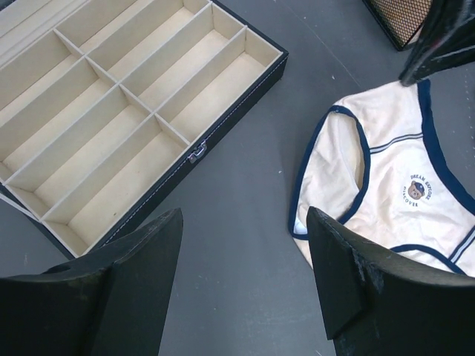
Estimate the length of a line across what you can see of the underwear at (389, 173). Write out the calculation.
Actual size ≈ 20.1 cm
Opposite edges: (301, 167), (455, 178)
Apparent size = sqrt((455 - 301)^2 + (178 - 167)^2) = 154 px
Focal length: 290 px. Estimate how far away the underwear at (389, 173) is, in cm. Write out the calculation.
Distance from the camera = focal length * actual size / apparent size = 290 * 20.1 / 154 = 37.9 cm
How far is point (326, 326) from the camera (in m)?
0.115
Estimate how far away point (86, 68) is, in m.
0.356
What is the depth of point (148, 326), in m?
0.099
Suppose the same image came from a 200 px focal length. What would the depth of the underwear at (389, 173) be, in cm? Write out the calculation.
Distance from the camera = focal length * actual size / apparent size = 200 * 20.1 / 154 = 26.1 cm
